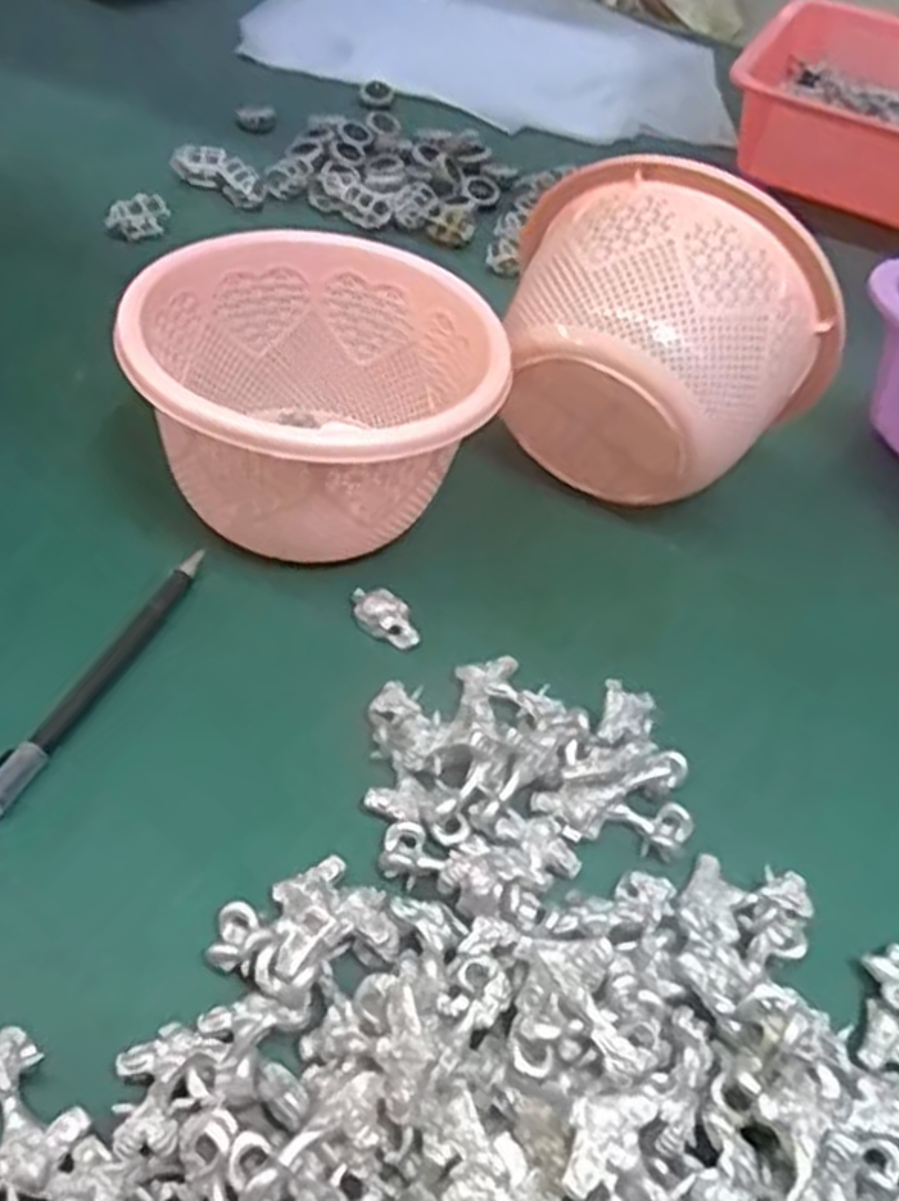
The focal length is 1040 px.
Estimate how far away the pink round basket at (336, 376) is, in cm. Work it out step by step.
Edge pixels: (113, 356), (511, 356)
Actual size ~ 16.6 cm
Apparent size = 511 - 113 = 398 px
Distance = focal length * actual size / apparent size = 1040 * 16.6 / 398 = 43.4 cm
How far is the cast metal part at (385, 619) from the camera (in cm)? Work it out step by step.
Edge pixels: (352, 591), (419, 643)
Actual size ~ 3.3 cm
Apparent size = sqrt((419 - 352)**2 + (643 - 591)**2) = 85 px
Distance = focal length * actual size / apparent size = 1040 * 3.3 / 85 = 40.4 cm
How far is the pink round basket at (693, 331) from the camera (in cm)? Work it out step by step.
Edge pixels: (663, 155), (663, 505)
Actual size ~ 15.2 cm
Apparent size = 505 - 155 = 350 px
Distance = focal length * actual size / apparent size = 1040 * 15.2 / 350 = 45.2 cm
